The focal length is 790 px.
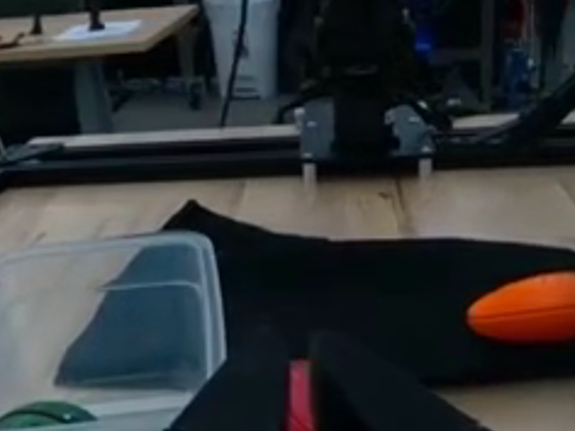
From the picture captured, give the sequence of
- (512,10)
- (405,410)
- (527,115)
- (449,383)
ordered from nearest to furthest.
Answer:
(405,410)
(449,383)
(527,115)
(512,10)

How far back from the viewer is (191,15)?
8.808 feet

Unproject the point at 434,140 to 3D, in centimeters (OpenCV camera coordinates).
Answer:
(14.2, -7.3, 78.8)

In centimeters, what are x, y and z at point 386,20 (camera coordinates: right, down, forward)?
(8.5, -17.2, 71.2)

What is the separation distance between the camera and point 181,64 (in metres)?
4.772

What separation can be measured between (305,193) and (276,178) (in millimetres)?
52

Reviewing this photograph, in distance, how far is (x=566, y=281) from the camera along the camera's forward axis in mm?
466

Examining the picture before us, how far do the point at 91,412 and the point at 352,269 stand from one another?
0.253 metres

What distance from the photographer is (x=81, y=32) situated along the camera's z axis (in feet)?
7.903

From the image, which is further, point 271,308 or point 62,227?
point 62,227

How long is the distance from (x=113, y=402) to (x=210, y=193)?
0.347m

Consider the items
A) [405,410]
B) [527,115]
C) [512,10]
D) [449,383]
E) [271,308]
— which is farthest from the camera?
[512,10]

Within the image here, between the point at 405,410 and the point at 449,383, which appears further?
the point at 449,383

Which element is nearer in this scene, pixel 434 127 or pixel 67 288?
pixel 67 288

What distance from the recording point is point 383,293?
52.1cm

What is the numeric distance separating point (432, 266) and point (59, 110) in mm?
2311

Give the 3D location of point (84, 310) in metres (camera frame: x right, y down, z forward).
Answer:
(-0.120, 0.056, 0.453)

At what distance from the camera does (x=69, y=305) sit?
0.451 meters

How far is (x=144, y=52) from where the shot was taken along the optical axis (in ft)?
7.418

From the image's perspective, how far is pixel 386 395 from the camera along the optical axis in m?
0.082

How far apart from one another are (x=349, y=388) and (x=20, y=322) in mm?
394

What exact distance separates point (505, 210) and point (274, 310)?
25.3 centimetres

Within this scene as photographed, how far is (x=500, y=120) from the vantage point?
81.2 centimetres
